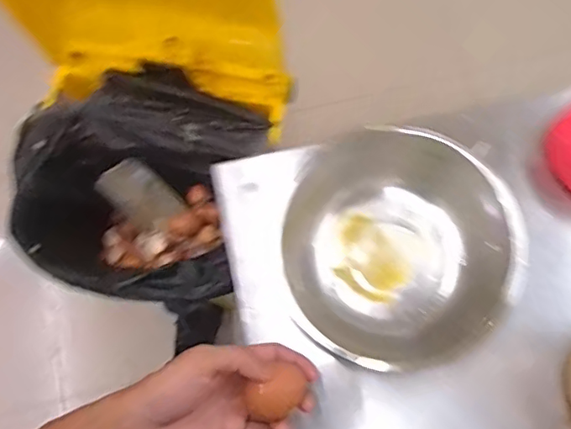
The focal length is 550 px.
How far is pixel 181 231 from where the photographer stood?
3.523 feet

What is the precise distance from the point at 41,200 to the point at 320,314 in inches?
24.55

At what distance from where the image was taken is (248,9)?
80.9 cm

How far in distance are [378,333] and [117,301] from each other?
48.3cm

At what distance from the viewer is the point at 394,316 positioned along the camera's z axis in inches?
20.68

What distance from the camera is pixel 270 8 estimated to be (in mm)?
803

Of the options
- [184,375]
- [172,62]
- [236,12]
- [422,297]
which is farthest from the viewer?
[172,62]

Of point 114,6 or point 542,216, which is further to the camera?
point 114,6

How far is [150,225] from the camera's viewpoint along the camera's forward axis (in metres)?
1.079

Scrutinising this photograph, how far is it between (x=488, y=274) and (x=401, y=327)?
0.328ft

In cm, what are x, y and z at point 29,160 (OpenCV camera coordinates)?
(-41.8, -8.9, 93.2)

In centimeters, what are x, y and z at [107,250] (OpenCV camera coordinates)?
(-36.7, 7.4, 116.4)

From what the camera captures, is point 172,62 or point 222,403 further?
point 172,62

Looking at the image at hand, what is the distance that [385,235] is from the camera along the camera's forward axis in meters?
0.541

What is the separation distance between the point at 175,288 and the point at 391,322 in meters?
0.441

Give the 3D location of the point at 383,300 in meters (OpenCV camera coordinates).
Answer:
(0.095, 0.083, 0.531)

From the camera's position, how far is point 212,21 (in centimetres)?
84.6

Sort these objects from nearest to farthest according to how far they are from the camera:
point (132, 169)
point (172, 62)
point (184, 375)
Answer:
point (184, 375)
point (172, 62)
point (132, 169)

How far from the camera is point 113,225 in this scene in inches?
45.80

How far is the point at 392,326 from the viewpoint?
0.523 m

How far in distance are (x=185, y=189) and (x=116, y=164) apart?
0.139 metres

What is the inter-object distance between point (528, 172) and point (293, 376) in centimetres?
33.4

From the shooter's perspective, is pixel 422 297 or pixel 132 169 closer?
pixel 422 297
